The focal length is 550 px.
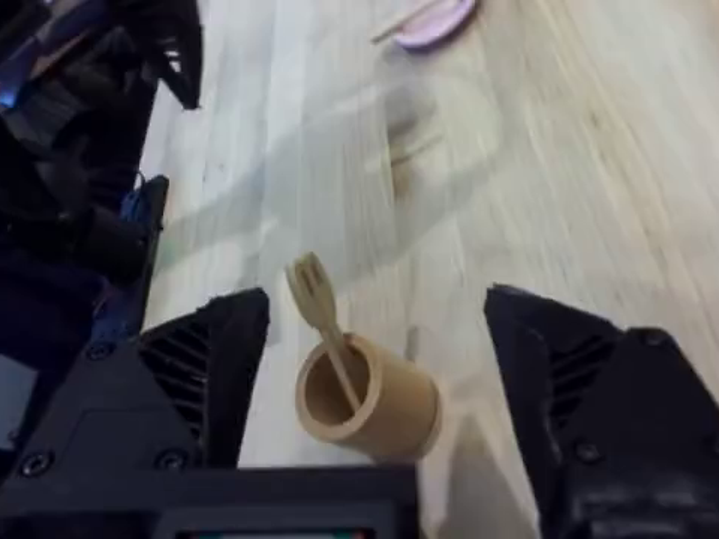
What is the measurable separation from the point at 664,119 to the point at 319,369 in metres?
0.244

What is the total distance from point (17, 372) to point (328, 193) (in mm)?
2206

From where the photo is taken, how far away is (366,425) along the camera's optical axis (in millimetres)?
276

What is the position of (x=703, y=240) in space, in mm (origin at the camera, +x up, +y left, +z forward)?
(15, -172, 269)

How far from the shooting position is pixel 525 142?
1.179ft

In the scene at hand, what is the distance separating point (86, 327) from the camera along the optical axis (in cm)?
137.4

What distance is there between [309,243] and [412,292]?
0.117 m

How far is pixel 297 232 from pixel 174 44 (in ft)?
0.690

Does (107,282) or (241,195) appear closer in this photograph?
(241,195)

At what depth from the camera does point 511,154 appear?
361mm

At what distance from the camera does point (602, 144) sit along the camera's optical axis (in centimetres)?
32.5

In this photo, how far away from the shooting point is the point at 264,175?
1.705 ft

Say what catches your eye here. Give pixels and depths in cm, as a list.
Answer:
- pale pink plate [433,21]: 46.4 cm
- spoon [402,21]: 47.8 cm

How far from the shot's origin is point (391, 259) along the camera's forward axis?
38.2 cm

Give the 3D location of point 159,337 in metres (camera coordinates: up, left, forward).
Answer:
(-0.020, 0.060, 0.165)

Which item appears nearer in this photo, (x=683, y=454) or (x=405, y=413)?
(x=683, y=454)

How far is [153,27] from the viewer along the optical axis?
0.260 meters
